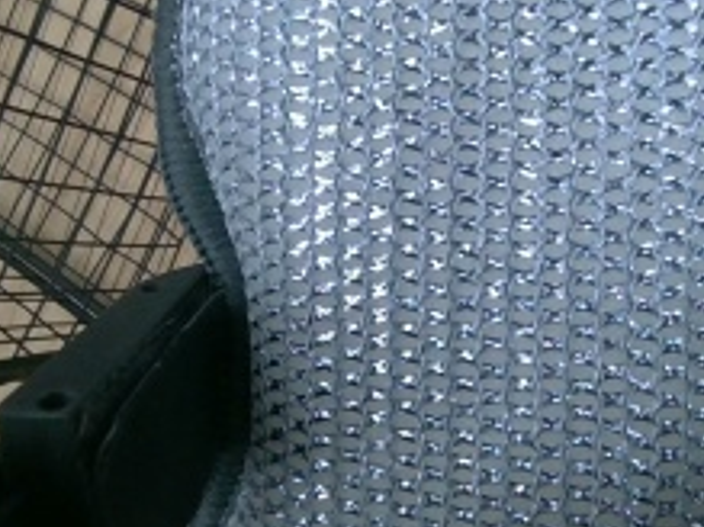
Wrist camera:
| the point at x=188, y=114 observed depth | 8.4 cm |
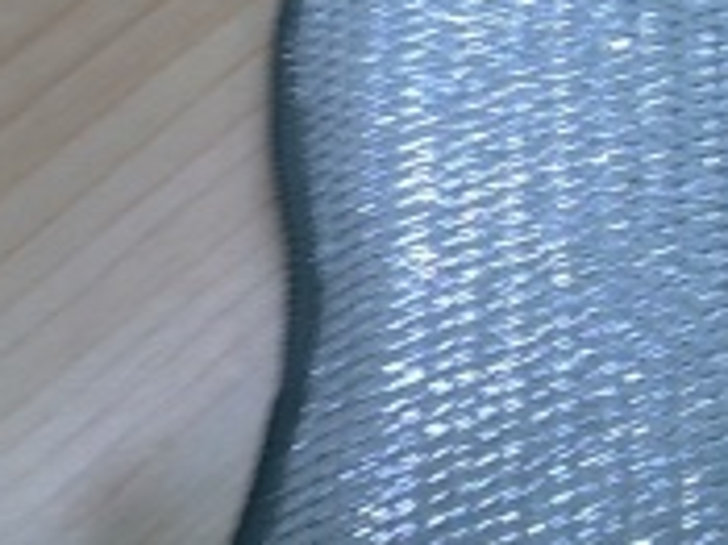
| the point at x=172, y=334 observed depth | 15.2 cm |
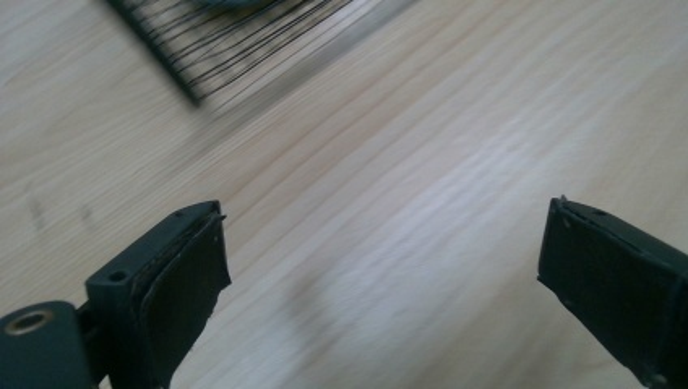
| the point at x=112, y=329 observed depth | 5.8 cm |
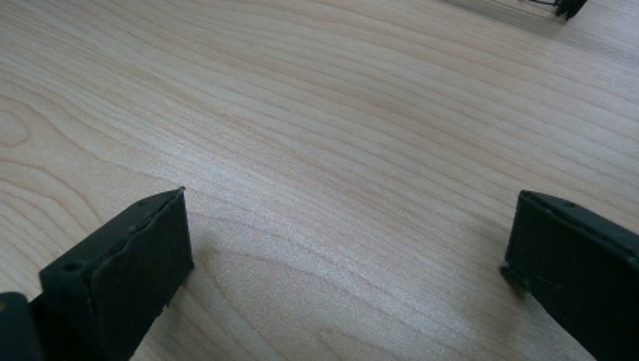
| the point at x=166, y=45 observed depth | 13.6 cm |
